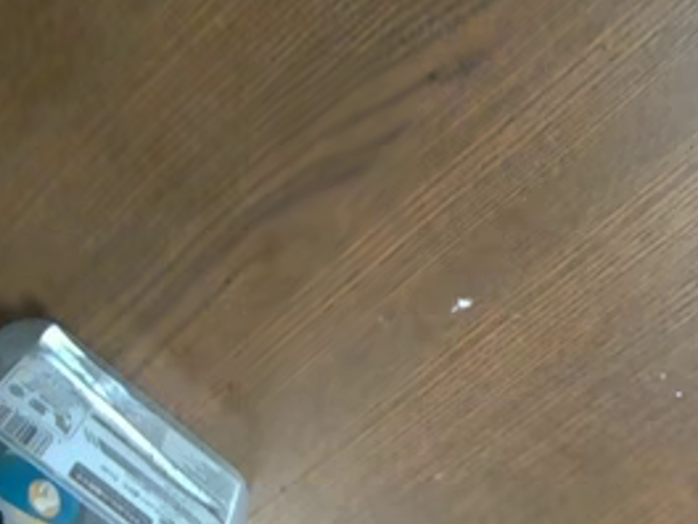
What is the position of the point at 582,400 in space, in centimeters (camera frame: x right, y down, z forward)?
(8.6, 5.1, 31.4)

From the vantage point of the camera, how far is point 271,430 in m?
0.33

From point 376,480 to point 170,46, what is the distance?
178 mm

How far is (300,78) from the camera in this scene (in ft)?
0.91

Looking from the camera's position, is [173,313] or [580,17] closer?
[580,17]

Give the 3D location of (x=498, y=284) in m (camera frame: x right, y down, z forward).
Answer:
(0.053, 0.008, 0.300)

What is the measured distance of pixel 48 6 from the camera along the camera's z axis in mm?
278

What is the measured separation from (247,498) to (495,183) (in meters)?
0.16

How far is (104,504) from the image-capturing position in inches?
10.74

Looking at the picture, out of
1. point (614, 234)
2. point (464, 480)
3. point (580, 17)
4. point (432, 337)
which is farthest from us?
point (464, 480)

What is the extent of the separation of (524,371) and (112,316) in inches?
5.95

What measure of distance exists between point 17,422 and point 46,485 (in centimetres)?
2.2

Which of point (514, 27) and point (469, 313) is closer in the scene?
point (514, 27)

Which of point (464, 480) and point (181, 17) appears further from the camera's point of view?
point (464, 480)

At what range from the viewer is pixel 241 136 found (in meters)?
0.29

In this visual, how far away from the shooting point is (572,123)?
0.28 meters

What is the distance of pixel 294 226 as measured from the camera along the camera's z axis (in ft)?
0.98

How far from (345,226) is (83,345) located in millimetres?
109

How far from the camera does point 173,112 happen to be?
28.8cm

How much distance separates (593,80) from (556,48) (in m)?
0.02

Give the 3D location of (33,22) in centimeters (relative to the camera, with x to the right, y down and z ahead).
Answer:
(-10.2, -7.8, 28.1)

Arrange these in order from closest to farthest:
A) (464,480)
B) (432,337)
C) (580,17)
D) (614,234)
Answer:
1. (580,17)
2. (614,234)
3. (432,337)
4. (464,480)

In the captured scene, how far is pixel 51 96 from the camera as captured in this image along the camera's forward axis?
0.951 feet
